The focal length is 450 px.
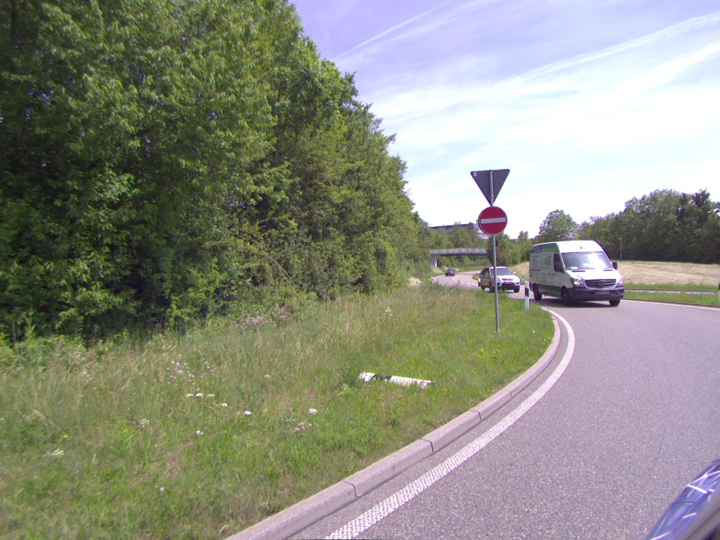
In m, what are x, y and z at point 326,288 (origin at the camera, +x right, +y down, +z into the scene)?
(-1.40, 0.72, 18.45)

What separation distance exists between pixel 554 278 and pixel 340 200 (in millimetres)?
9583

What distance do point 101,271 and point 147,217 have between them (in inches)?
54.2

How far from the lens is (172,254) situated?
32.3ft

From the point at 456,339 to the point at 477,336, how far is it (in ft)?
1.56

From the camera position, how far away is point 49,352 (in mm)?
7369

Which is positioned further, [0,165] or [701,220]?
[701,220]

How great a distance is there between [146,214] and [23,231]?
2206 mm

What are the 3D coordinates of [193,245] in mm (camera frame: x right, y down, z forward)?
(-4413, -610, 11650)

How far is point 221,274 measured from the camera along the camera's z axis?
40.5ft

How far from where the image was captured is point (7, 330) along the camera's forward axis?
24.7 feet

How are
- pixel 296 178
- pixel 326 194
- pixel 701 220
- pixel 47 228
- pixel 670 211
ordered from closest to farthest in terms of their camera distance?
pixel 47 228, pixel 296 178, pixel 326 194, pixel 701 220, pixel 670 211

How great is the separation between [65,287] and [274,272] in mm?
8819

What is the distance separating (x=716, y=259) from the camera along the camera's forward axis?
64336mm

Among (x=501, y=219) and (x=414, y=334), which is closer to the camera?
(x=414, y=334)

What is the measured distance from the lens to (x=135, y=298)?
10.4m

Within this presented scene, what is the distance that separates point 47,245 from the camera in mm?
8210

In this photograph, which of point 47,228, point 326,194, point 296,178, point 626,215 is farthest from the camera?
point 626,215

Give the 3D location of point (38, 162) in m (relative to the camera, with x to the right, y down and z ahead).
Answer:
(-6.98, -2.24, 9.40)

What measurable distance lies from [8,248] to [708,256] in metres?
80.5

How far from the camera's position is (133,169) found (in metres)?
9.79

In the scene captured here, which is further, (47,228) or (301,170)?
(301,170)

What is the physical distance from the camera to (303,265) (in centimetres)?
1774
